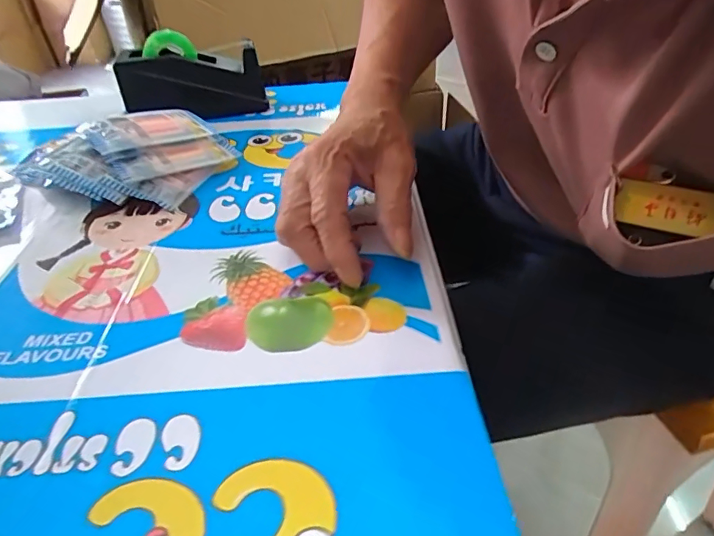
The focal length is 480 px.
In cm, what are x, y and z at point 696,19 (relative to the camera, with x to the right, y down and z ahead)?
(12.1, -8.8, 17.2)

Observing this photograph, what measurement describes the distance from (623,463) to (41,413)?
527 mm

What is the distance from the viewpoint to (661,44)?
0.616 ft

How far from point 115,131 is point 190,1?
389 mm

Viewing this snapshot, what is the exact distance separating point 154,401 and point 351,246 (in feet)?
0.438

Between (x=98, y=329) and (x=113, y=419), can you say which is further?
(x=98, y=329)

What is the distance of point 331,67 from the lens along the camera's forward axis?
35.16 inches

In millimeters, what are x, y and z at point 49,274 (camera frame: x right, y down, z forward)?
(-204, 4, 322)

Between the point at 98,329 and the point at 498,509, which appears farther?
the point at 98,329

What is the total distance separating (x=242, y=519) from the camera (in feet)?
0.621

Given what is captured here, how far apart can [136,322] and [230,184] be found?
0.547ft

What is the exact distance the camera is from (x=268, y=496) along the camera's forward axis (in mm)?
197

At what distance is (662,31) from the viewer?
185 mm

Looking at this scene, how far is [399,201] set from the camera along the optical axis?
305mm

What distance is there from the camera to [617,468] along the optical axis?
0.510 metres

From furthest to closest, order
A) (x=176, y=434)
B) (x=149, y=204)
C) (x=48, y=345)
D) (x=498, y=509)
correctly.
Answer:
(x=149, y=204) → (x=48, y=345) → (x=176, y=434) → (x=498, y=509)

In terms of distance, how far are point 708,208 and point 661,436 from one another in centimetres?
35.0

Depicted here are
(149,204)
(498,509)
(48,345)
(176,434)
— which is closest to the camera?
(498,509)

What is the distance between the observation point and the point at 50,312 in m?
0.293

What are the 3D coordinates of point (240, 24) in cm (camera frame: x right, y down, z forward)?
(-17.7, -37.0, 73.5)

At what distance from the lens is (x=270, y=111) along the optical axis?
55.5 centimetres

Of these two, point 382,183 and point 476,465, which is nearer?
point 476,465

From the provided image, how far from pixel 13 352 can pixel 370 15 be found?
352 millimetres
